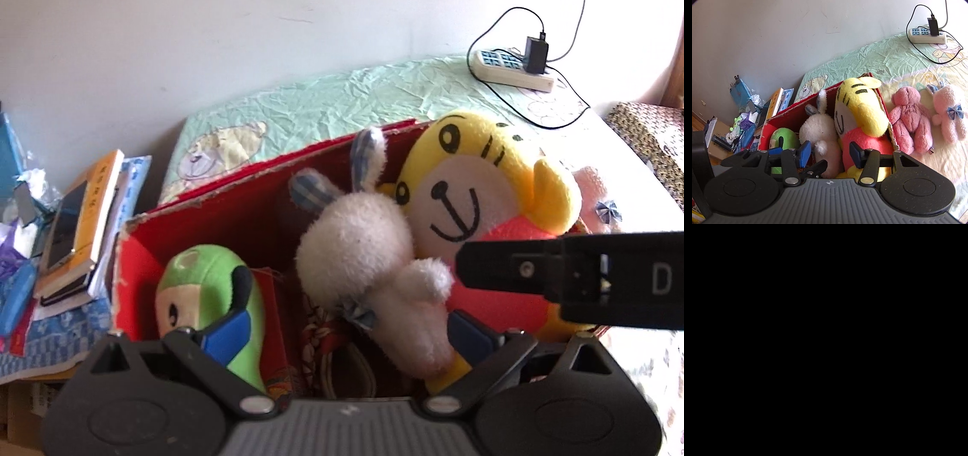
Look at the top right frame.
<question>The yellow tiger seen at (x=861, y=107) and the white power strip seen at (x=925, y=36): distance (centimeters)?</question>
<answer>45.4</answer>
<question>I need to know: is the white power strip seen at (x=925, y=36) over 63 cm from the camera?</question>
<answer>no</answer>
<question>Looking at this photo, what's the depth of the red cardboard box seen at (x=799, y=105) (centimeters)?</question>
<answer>27.6</answer>
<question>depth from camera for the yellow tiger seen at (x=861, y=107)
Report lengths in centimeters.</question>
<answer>14.4</answer>
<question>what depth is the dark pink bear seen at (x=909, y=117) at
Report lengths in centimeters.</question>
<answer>21.3</answer>
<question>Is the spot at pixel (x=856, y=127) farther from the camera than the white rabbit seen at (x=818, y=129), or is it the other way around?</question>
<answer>white rabbit seen at (x=818, y=129)</answer>
